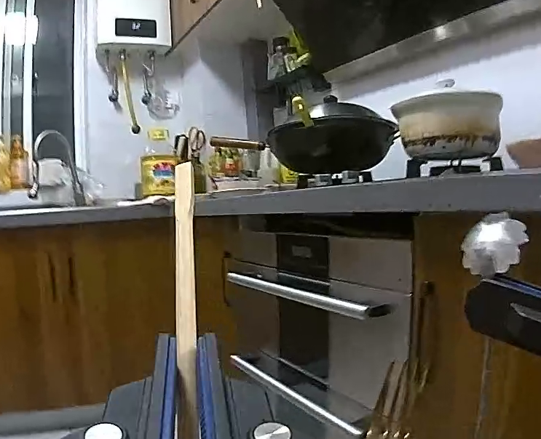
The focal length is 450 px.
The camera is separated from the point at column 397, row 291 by 65.5 cm.
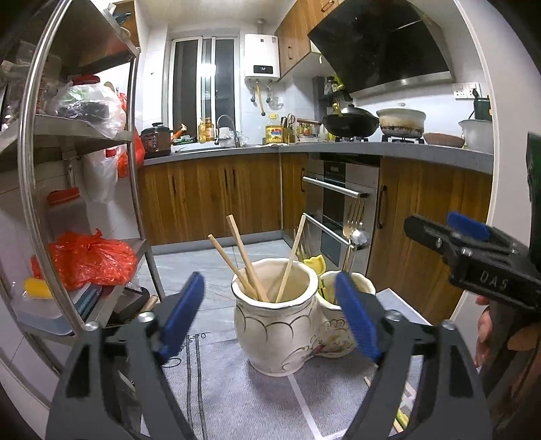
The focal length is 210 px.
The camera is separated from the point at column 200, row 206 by 155.0 cm.
